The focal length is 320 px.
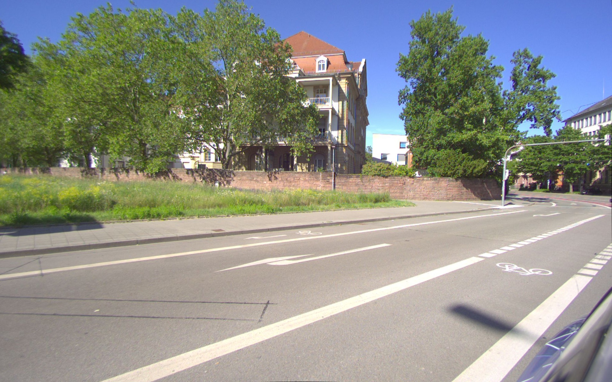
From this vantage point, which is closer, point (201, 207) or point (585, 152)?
point (201, 207)

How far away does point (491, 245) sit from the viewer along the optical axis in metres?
8.29

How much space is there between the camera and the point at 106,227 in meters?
9.32

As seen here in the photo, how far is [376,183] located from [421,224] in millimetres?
17444

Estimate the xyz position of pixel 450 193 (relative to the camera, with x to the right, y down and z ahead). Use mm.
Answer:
(15007, 543, 31896)

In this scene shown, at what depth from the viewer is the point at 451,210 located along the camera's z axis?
1918cm

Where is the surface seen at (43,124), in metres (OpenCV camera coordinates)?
(-30.95, -7.27, 37.85)

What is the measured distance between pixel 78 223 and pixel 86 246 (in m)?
2.88

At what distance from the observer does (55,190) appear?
39.6 feet

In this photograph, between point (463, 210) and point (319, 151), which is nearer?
point (463, 210)

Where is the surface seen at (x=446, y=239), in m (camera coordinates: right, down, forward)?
(4.25, 1.47, 9.30)

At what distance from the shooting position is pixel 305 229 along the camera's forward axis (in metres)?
11.0

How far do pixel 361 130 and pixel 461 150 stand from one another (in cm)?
2591

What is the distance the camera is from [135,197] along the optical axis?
40.8 feet

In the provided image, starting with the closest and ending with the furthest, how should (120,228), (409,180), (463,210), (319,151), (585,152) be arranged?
1. (120,228)
2. (463,210)
3. (409,180)
4. (319,151)
5. (585,152)

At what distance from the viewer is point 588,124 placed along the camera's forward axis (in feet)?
257

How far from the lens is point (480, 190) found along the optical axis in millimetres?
34049

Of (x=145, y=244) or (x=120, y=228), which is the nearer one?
(x=145, y=244)

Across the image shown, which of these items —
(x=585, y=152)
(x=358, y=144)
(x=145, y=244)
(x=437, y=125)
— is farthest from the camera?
(x=585, y=152)

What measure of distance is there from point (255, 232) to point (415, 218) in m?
8.71

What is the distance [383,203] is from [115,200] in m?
14.7

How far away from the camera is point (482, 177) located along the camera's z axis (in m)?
34.0

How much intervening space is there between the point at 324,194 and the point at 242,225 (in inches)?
382
